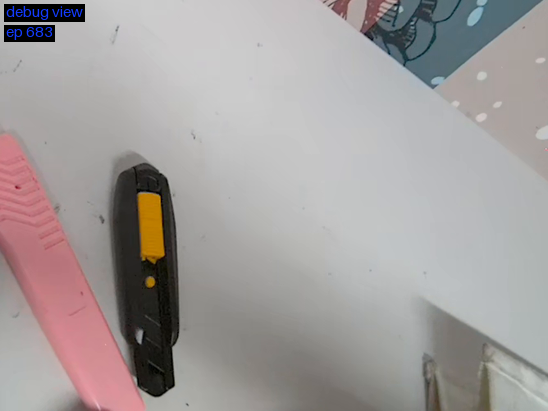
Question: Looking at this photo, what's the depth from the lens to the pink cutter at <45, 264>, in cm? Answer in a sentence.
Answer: In this image, the depth of the pink cutter at <45, 264> is roughly 22.9 centimetres.

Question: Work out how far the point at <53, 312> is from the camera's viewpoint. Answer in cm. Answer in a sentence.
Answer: From the viewpoint of this photo, the point at <53, 312> is 22.6 centimetres away.

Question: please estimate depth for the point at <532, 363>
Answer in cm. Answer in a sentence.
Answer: The range from the camera to the point at <532, 363> is 48.3 centimetres.

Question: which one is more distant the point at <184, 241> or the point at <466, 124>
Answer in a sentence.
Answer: Between the point at <466, 124> and the point at <184, 241>, the one that lies farther from the camera is the point at <466, 124>.

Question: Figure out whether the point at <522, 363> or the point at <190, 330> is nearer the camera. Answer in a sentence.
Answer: Out of the point at <190, 330> and the point at <522, 363>, closest to the camera is the point at <190, 330>.

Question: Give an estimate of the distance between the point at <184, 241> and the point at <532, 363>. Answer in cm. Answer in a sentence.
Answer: The point at <184, 241> and the point at <532, 363> are 30.8 centimetres apart.

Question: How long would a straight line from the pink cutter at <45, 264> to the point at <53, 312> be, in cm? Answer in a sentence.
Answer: The actual distance between the pink cutter at <45, 264> and the point at <53, 312> is close to 2.1 centimetres.

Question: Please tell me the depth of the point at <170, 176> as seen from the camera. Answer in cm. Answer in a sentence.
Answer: The depth of the point at <170, 176> is 31.0 centimetres.

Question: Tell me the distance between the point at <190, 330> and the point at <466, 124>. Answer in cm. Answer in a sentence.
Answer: Measured point to point, the point at <190, 330> and the point at <466, 124> are 35.3 centimetres apart.

